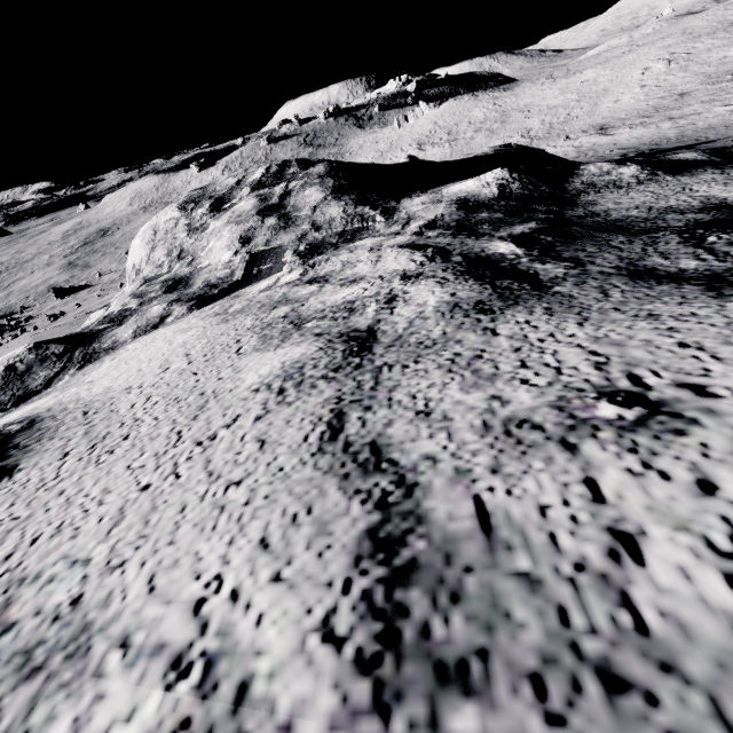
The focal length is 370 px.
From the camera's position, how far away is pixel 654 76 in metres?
40.6

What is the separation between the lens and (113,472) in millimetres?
1231

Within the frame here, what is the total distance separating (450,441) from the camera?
3.18ft

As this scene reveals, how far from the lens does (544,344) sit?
4.14ft

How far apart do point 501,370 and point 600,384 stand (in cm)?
28

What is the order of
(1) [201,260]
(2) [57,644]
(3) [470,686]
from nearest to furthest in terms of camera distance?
(3) [470,686], (2) [57,644], (1) [201,260]

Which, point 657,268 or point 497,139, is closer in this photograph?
point 657,268

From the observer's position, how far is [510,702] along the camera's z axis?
1.62ft

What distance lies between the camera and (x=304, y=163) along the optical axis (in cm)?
617

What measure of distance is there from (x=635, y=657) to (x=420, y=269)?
73.7 inches

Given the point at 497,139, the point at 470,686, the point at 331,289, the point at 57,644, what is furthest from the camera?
the point at 497,139

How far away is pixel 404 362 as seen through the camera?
1386mm

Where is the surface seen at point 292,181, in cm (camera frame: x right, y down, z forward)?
(-111, -277, 548)

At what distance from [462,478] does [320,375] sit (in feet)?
2.41

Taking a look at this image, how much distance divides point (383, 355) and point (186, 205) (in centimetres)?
587

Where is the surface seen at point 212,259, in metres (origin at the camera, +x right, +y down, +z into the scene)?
(-1.90, -1.32, 4.51)

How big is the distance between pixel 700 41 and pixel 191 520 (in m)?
66.7

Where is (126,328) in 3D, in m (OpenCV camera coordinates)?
(-2.32, -0.37, 3.55)

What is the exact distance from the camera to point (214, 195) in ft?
19.6

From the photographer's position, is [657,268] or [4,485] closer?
[4,485]

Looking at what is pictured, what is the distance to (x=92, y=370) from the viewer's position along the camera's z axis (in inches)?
112

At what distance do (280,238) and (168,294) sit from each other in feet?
4.66

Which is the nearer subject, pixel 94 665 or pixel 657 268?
pixel 94 665
